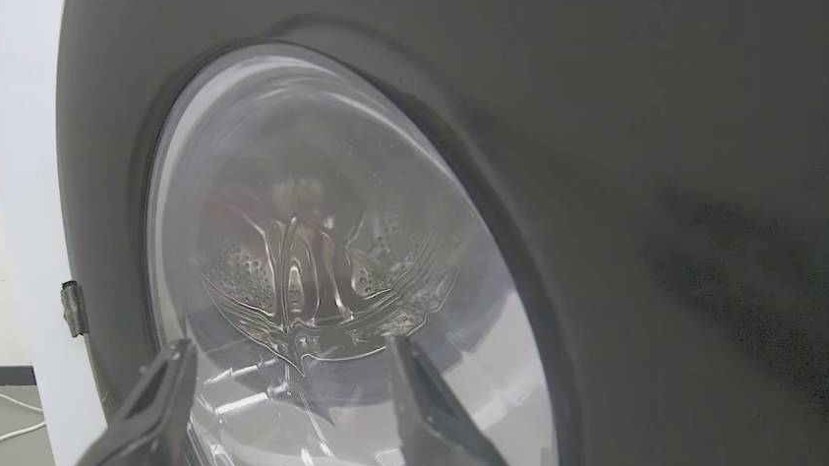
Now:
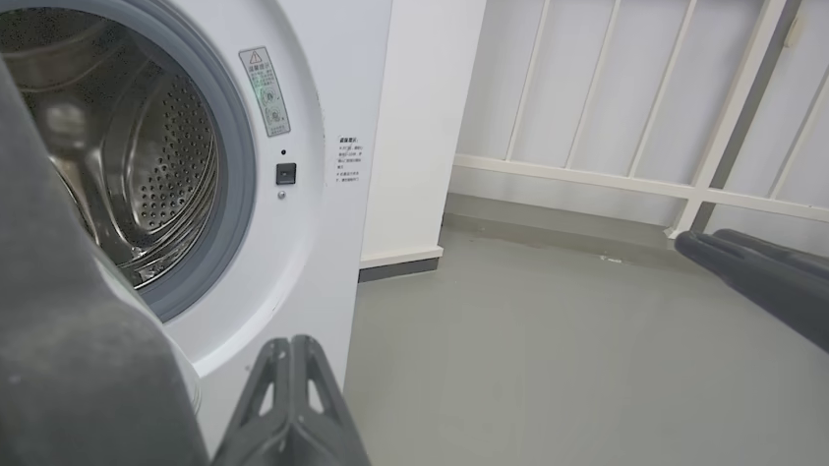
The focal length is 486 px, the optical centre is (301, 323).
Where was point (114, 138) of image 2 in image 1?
[348, 210]
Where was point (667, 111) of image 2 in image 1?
out of view
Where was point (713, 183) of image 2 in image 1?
out of view
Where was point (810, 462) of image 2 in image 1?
out of view
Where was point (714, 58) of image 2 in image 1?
out of view
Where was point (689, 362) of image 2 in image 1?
out of view
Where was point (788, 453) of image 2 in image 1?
out of view
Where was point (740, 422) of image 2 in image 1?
out of view
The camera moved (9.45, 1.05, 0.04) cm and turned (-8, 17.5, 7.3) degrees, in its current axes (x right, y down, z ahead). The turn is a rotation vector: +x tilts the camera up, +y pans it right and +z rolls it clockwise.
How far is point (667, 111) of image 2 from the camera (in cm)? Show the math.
Same point in image 1: out of view, so can't triangulate
Depth by eye ≈ 139.5 cm
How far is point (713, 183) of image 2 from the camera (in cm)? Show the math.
Same point in image 1: out of view, so can't triangulate
Depth by eye ≈ 141.8 cm
